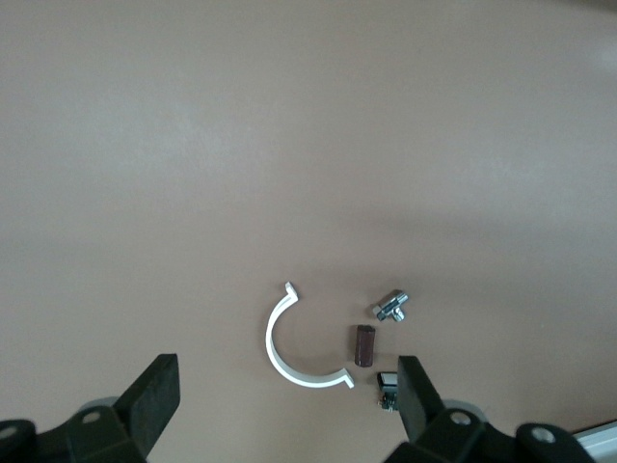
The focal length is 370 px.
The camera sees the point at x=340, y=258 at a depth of 59 cm.
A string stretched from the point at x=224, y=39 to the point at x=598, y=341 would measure 78 cm.
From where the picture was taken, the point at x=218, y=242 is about 58 cm away.
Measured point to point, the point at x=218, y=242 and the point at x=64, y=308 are 27 cm apart.
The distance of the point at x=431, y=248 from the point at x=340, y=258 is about 15 cm.
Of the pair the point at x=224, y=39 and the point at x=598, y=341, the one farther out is the point at x=598, y=341.
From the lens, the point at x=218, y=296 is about 59 cm away.
